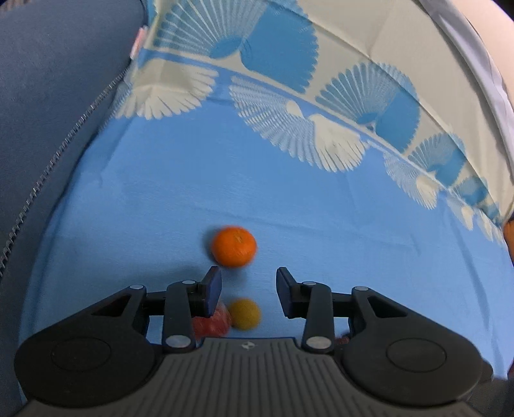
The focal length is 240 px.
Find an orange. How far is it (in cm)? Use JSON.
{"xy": [234, 246], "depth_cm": 18.9}
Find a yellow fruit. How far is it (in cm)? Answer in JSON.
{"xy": [245, 311], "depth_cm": 16.8}
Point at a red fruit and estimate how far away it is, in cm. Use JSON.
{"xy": [217, 326], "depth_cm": 15.0}
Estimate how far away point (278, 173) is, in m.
0.295
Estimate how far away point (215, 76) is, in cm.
32.8
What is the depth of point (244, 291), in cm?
19.6
